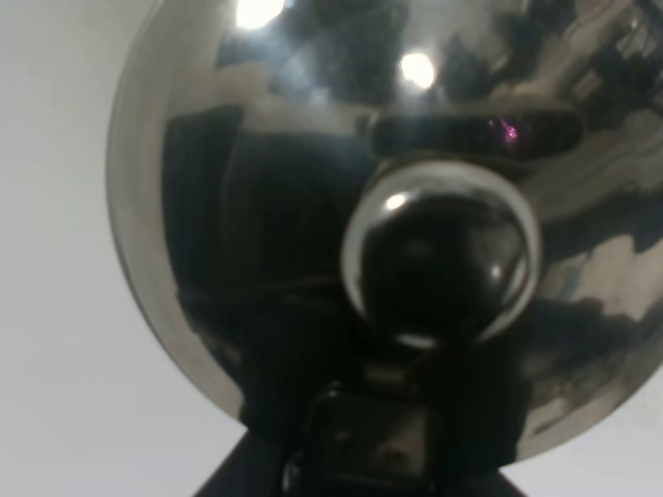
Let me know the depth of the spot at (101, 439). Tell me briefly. It's about 399 millimeters away.
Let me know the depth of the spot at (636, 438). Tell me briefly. It's about 335 millimeters away.
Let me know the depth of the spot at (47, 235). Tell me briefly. It's about 369 millimeters away.
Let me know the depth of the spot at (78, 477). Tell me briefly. It's about 405 millimeters away.
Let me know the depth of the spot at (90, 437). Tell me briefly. It's about 397 millimeters away.
